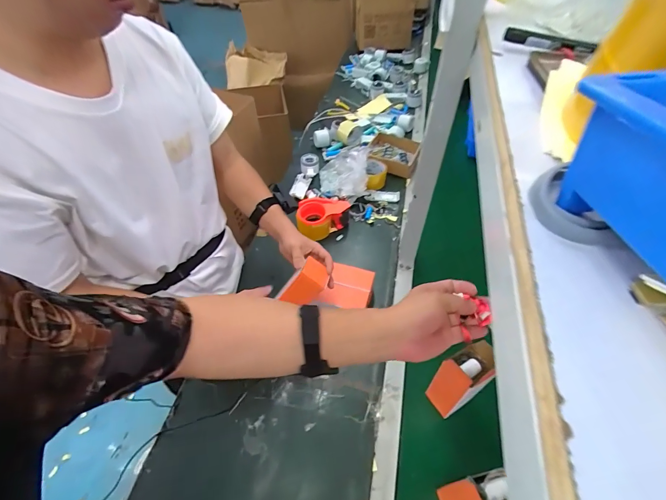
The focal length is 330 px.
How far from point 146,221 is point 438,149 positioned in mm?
534

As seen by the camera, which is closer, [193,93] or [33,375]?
[33,375]

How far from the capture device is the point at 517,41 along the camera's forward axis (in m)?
0.36

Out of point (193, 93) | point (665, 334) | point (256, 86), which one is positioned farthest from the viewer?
point (256, 86)

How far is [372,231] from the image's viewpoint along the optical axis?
3.131ft

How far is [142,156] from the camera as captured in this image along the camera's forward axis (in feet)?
1.70

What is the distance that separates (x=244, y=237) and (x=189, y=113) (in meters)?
0.93

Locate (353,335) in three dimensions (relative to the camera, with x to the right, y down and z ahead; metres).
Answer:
(0.024, 0.101, 0.392)

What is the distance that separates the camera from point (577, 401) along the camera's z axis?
15.0 centimetres

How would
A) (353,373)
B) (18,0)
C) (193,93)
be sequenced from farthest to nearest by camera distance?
1. (353,373)
2. (193,93)
3. (18,0)

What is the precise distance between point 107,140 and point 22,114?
0.301ft

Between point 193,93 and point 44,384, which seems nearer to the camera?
point 44,384

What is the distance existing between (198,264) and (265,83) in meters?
1.72

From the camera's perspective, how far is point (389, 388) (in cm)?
67.4

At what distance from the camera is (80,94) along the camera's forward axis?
1.374 ft

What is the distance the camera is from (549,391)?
15.6 cm

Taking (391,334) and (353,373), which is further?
(353,373)

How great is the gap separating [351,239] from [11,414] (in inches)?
30.45

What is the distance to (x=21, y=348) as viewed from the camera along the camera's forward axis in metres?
0.22

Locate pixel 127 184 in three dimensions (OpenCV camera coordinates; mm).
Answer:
(-314, -100, 503)

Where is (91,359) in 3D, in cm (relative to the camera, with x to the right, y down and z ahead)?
(-18.6, 8.4, 25.4)

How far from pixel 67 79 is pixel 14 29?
0.06 m

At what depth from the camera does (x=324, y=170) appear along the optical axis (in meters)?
1.10
